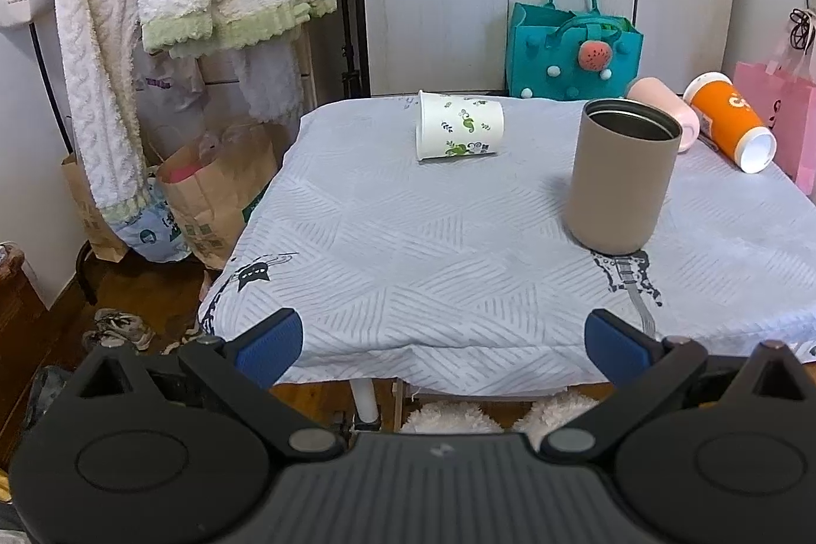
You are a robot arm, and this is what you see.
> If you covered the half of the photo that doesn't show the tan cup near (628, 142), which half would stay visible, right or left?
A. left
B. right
B
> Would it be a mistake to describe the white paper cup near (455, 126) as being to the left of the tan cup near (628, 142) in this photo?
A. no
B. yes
A
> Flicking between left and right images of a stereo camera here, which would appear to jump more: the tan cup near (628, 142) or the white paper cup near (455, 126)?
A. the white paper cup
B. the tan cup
B
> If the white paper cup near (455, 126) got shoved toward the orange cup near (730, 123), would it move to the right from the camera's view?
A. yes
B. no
A
